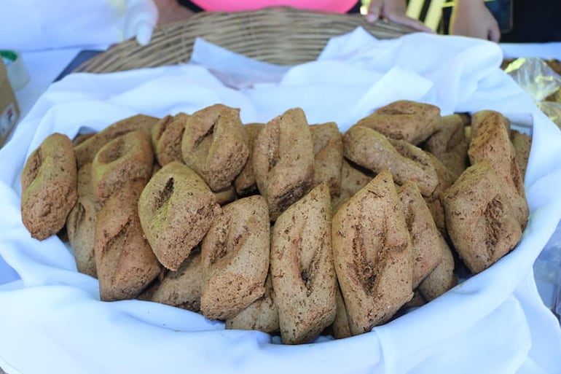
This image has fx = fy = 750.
How far is pixel (256, 71) from me, looking through this camera?
1. 106 cm
2. 258 cm
3. 68 cm
4. 165 cm
Answer: 1.
Can you see whether the bread roll at (49, 187) or the wicker basket at (242, 36) is farther from the camera?
1. the wicker basket
2. the bread roll
Answer: 1.
Could you estimate how far pixel (167, 239) is from the camera?
1. 31 cm
2. 131 cm
3. 64 cm
Answer: 3.
Looking at this photo, is pixel (258, 73) farther from the camera than pixel (549, 163)?
1. Yes
2. No
Answer: 1.
What is the distance between the bread roll at (49, 187) and the wicker basket at (242, 36), measured point to point?
1. 83 cm
2. 25 cm
3. 45 cm
Answer: 3.
